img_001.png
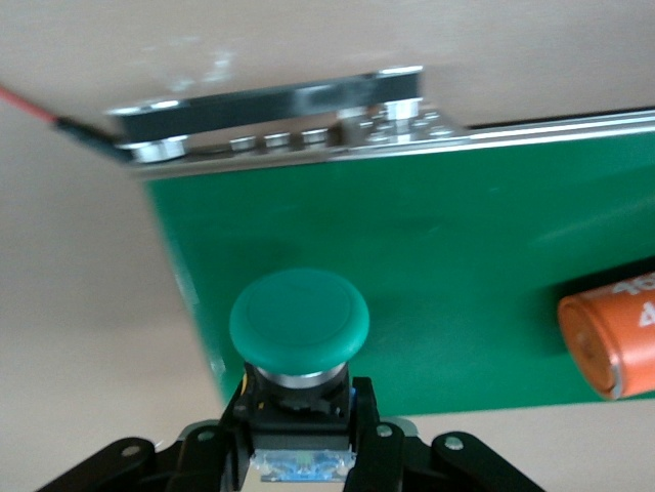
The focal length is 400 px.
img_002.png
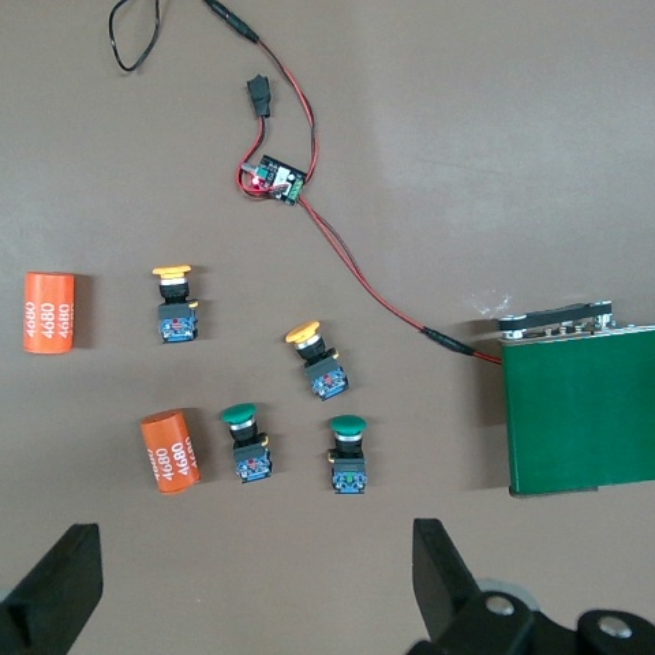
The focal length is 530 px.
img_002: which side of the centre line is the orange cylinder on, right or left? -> Left
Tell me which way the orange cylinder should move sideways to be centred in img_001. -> Left
